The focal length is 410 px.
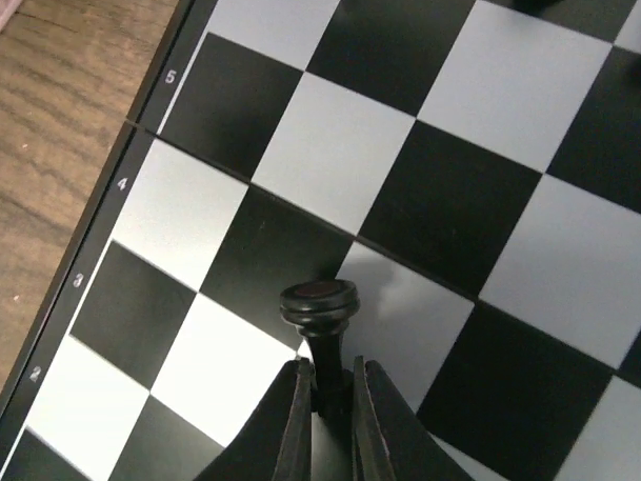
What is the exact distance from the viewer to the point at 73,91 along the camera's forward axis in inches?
5.66

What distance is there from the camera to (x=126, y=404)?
11.6 centimetres

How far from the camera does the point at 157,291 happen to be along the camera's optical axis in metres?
0.115

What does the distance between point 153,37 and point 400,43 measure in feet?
0.284

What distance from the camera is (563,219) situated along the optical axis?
3.55 inches

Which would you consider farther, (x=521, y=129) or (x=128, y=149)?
(x=128, y=149)

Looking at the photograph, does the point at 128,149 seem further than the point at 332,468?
Yes

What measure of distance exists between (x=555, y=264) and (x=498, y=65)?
0.048 meters

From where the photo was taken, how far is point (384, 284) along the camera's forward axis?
0.099 meters

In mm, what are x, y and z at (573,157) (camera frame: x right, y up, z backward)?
(56, 19, -90)

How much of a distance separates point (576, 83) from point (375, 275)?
0.206 ft

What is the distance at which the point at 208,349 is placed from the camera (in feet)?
0.361

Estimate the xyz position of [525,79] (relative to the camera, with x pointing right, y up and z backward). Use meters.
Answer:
(0.047, 0.037, -0.093)

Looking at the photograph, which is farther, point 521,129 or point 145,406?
point 145,406

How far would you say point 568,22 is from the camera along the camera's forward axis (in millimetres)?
91

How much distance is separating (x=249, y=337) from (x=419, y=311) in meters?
0.044

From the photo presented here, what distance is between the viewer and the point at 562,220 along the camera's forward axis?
90mm

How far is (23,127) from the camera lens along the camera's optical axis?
0.149 m

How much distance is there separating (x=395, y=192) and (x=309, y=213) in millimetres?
22

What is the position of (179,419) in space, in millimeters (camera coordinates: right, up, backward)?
(-38, -49, -112)
